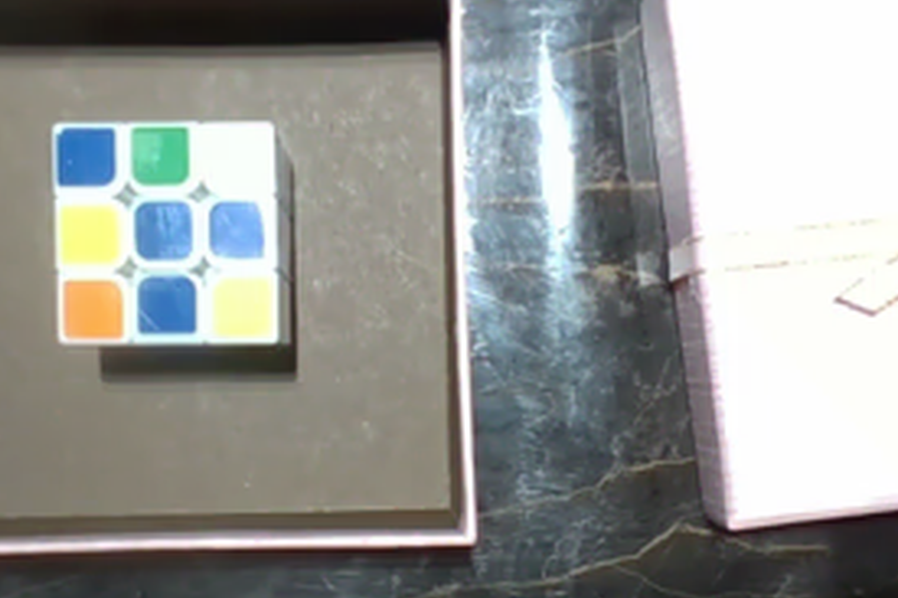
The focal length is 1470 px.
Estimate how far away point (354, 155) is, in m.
0.423
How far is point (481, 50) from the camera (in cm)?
42.3
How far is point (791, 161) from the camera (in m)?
0.391
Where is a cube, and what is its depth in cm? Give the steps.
Position in the image: (171, 191)
Edges: (57, 233), (288, 233)
Size in the image = 288 − 57 = 231 px
True size ≈ 5.7 cm
Distance from the camera = focal length × true size / size in the image = 1470 × 5.7 / 231 = 36.3 cm
